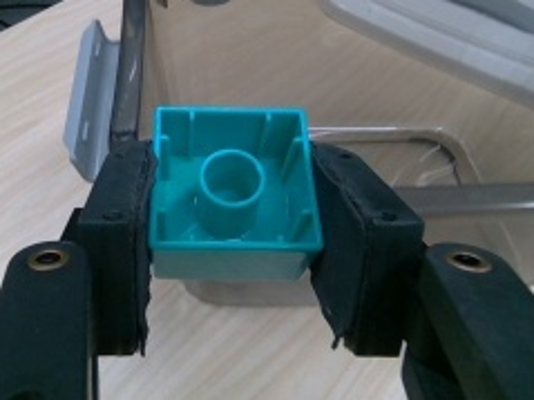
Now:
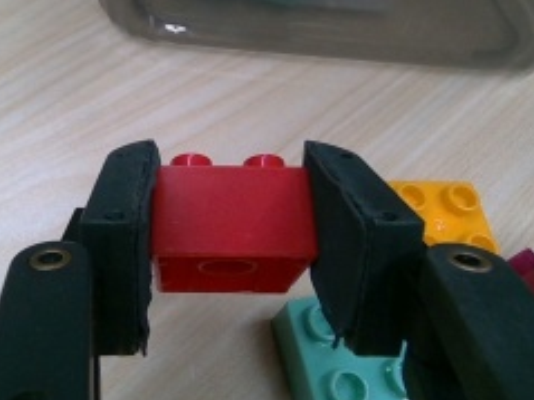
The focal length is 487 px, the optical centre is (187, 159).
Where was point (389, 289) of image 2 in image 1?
on the gripper
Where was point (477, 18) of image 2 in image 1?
hidden
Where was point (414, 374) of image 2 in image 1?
on the gripper
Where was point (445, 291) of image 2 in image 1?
on the gripper
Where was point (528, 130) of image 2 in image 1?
hidden
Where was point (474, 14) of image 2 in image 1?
hidden
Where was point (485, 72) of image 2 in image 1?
hidden
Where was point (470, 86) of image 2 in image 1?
hidden
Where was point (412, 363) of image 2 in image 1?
on the gripper
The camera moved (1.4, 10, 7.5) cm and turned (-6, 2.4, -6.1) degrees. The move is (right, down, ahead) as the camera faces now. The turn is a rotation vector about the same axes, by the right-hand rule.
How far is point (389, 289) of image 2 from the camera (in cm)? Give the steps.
Same point in image 1: it moves with the camera, so can't triangulate
Estimated depth ≈ 7.4 cm
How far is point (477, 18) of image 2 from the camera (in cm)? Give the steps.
Same point in image 1: hidden, so can't triangulate
Estimated depth ≈ 17.6 cm
